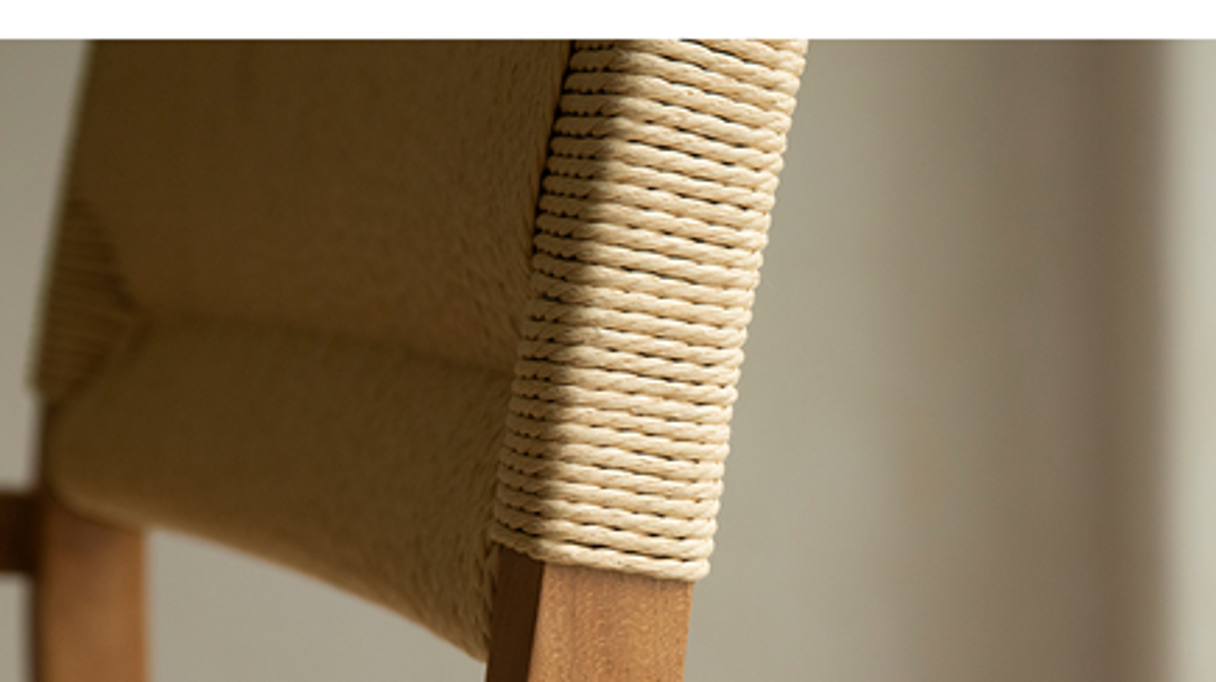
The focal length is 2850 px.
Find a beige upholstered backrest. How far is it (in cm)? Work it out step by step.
Location: (415, 303)
Edge pixels: (40, 336), (756, 269)
Apparent size = √((756 - 40)² + (336 - 269)²) = 719 px
Physical size ≈ 23.0 cm
Distance = focal length × physical size / apparent size = 2850 × 23.0 / 719 = 91.2 cm
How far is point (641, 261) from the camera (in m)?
0.790
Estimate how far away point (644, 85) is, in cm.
76.7
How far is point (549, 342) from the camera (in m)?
0.802
